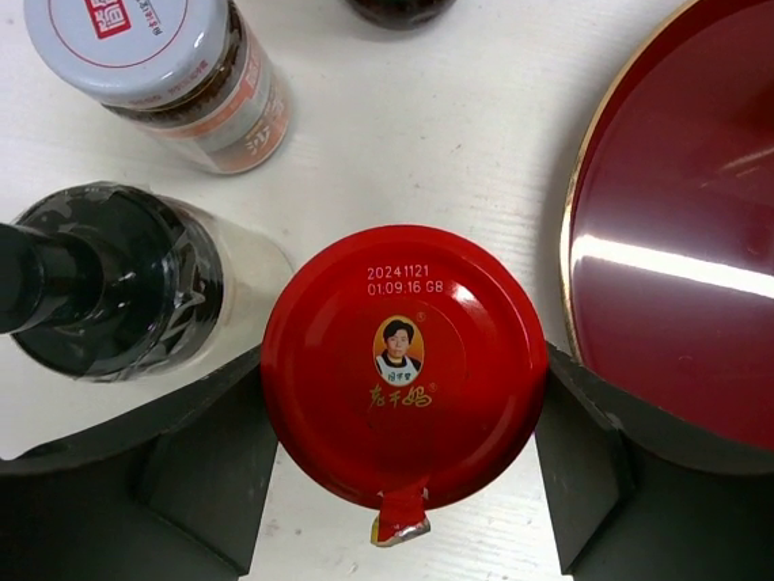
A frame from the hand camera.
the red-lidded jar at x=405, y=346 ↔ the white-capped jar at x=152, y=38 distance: 13.2 centimeters.
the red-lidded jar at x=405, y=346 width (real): 6.5 centimeters.
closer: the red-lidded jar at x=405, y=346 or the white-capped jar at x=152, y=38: The red-lidded jar.
